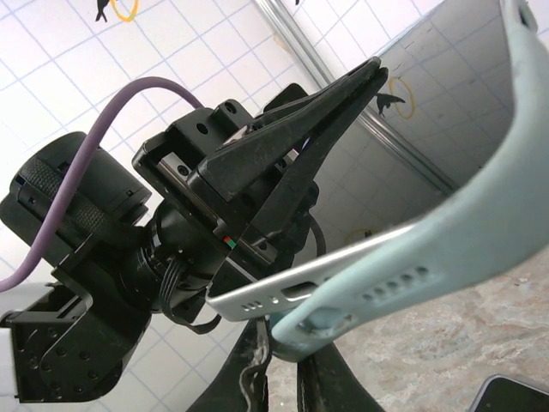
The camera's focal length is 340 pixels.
The horizontal and vertical correction to target the small phone is 7 inches to the right and 7 inches down.
The forward distance from the fingertips along the gripper's pointing direction to the small phone is 4 inches.
